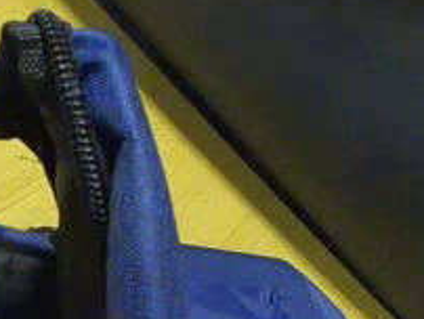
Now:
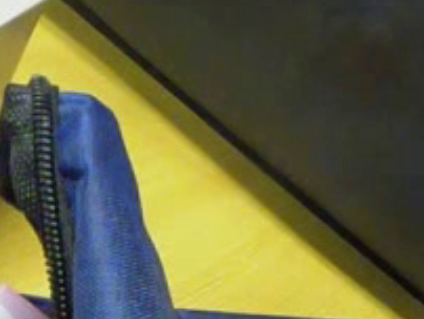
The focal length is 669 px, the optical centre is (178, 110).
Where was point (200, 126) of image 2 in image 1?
out of view
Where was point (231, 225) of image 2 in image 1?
hidden
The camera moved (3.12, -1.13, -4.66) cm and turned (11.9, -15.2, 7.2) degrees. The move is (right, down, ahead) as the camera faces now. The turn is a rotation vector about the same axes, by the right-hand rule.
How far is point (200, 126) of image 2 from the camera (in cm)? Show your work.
Match in image 1: out of view, so can't triangulate
Depth ≈ 66.1 cm
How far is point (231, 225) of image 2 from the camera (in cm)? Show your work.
Match in image 1: hidden, so can't triangulate
Depth ≈ 56.5 cm
